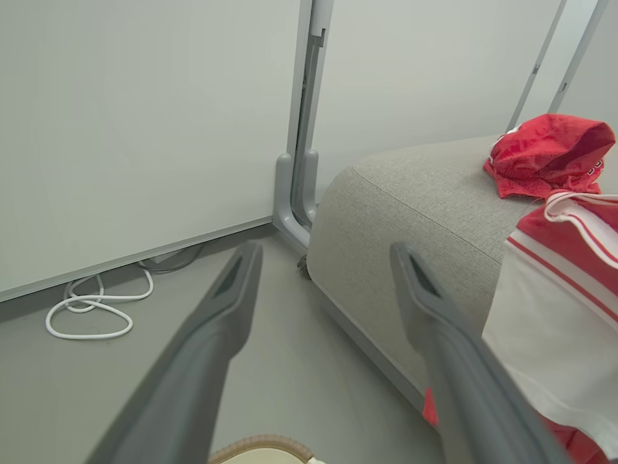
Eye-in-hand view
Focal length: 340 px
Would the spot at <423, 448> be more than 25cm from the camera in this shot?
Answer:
Yes.
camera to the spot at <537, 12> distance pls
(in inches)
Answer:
40.9
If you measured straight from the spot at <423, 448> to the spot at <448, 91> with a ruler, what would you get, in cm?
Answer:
94.4
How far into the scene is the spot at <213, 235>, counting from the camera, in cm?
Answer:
78.3
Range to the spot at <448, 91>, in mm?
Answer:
997
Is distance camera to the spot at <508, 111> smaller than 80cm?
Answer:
No.
